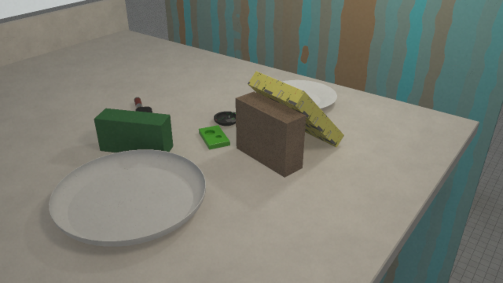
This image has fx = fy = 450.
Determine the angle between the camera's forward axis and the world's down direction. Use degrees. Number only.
60
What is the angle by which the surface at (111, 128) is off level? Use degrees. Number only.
90
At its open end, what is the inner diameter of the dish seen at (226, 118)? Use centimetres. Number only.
4.4
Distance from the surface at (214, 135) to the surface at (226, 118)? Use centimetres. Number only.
8.8
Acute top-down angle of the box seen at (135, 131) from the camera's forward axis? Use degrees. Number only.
78
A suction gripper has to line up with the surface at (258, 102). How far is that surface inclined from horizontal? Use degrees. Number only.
0
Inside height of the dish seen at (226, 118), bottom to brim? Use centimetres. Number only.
0.9
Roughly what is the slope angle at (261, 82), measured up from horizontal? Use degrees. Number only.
44
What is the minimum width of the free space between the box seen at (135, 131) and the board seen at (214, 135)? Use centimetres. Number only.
5.8
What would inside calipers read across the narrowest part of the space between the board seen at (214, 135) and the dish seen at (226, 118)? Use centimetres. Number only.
0.8
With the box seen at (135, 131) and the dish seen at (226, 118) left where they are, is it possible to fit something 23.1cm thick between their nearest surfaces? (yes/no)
no
